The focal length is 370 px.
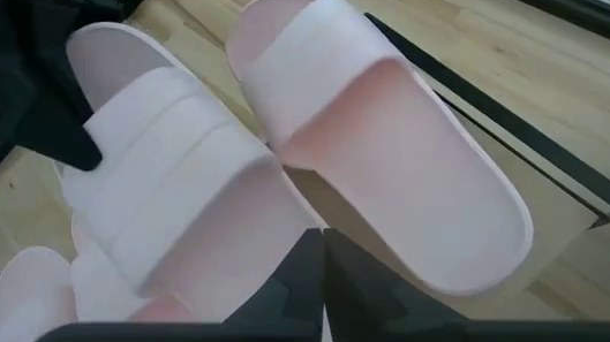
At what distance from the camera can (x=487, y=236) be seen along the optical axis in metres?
0.204

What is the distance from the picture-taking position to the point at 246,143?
0.560 ft

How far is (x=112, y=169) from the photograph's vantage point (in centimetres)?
17.1

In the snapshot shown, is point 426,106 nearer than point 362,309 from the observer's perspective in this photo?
No

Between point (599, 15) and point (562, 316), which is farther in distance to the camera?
point (599, 15)

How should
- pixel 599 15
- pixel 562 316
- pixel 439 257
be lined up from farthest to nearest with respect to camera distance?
pixel 599 15 → pixel 562 316 → pixel 439 257

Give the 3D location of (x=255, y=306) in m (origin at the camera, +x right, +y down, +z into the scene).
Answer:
(-0.008, 0.023, 0.062)

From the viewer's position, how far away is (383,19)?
477mm

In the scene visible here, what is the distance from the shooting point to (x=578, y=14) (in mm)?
405

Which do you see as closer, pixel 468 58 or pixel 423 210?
pixel 423 210

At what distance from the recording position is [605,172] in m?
0.363

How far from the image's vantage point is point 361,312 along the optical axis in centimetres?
7.2

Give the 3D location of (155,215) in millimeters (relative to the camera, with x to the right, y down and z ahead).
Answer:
(-67, 20, 165)

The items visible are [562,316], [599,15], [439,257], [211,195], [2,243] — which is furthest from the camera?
[2,243]

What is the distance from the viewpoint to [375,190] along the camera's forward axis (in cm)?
23.5

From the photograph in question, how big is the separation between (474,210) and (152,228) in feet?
0.546

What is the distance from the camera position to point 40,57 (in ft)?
0.544

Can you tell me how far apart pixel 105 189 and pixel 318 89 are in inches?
5.14

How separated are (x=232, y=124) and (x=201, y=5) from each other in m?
0.471

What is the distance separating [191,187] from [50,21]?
0.108 metres

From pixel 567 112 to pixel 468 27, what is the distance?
0.143 meters

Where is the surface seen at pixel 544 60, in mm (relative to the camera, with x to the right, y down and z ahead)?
(256, -118, 409)

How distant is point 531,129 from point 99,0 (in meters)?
0.397
